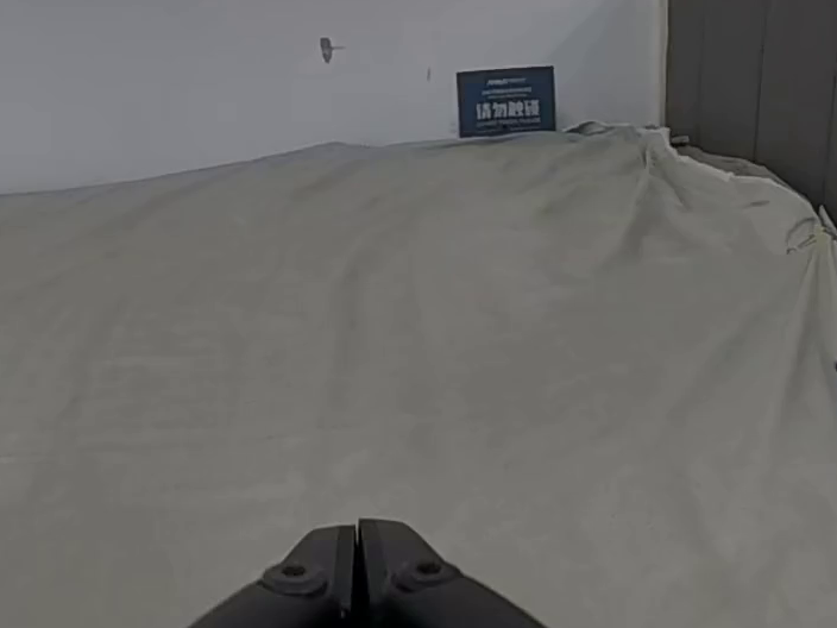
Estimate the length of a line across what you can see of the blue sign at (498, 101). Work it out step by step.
Real size ≈ 17.8 cm
Edges: (457, 104), (555, 98)
Size in pixels = √((555 − 457)² + (104 − 98)²) = 98 px
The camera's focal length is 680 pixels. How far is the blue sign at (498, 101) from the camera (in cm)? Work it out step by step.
Distance = focal length × real size / size in pixels = 680 × 17.8 / 98 = 123.5 cm
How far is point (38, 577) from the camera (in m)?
0.35
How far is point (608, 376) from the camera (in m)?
0.48
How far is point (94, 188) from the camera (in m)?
1.11
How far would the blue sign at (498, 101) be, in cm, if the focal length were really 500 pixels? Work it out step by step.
Distance = focal length × real size / size in pixels = 500 × 17.8 / 98 = 90.8 cm
